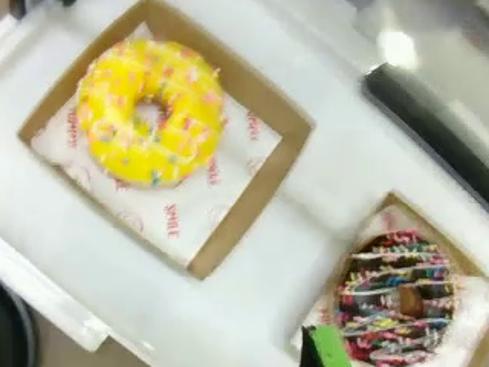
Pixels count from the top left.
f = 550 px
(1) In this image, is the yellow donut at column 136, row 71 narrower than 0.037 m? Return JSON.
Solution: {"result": false}
